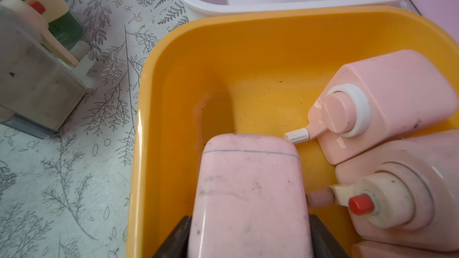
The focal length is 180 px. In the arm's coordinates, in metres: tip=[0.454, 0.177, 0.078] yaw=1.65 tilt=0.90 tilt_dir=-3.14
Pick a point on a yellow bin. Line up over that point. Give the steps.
Yellow bin: at (184, 47)
Spot straight below the gripper: (246, 228)
Error right in the image ≈ -0.049 m
Error up in the image ≈ 0.115 m
Image right, in the arm's axes = (cos(yaw), sin(yaw)) = (cos(1.65), sin(1.65)) = (-0.079, 0.997)
Image up, in the arm's axes = (-sin(yaw), cos(yaw)) = (-0.997, -0.079)
Move = error right * image right + error up * image up = -0.049 * (-0.079, 0.997) + 0.115 * (-0.997, -0.079) = (-0.111, -0.058) m
Goal = tip + move = (0.454, 0.177) + (-0.111, -0.058) = (0.343, 0.119) m
Length of the move = sqrt((-0.111)^2 + (-0.058)^2) = 0.125 m
Lined up already (within 0.02 m)? 0.125 >= 0.02, so no
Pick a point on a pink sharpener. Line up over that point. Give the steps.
Pink sharpener: at (252, 209)
Spot straight below the gripper: (246, 228)
Error right in the image ≈ 0.002 m
Error up in the image ≈ 0.008 m
Image right, in the arm's axes = (cos(yaw), sin(yaw)) = (cos(1.65), sin(1.65)) = (-0.079, 0.997)
Image up, in the arm's axes = (-sin(yaw), cos(yaw)) = (-0.997, -0.079)
Move = error right * image right + error up * image up = 0.002 * (-0.079, 0.997) + 0.008 * (-0.997, -0.079) = (-0.008, 0.001) m
Goal = tip + move = (0.454, 0.177) + (-0.008, 0.001) = (0.446, 0.178) m
Length of the move = sqrt((-0.008)^2 + 0.001^2) = 0.008 m
Lined up already (within 0.02 m)? 0.008 < 0.02, so yes
